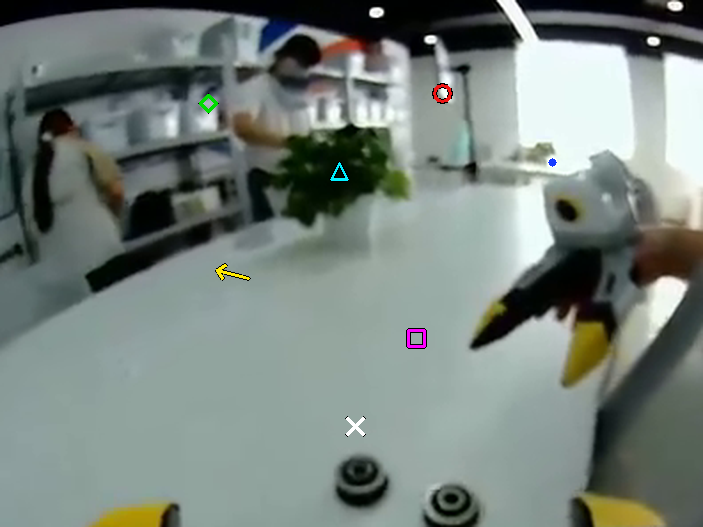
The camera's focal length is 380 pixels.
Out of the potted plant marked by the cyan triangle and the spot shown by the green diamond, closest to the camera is the potted plant marked by the cyan triangle.
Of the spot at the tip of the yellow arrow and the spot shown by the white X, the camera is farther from the spot at the tip of the yellow arrow.
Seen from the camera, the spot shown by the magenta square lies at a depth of 0.5 m.
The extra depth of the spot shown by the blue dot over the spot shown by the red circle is 1.9 m.
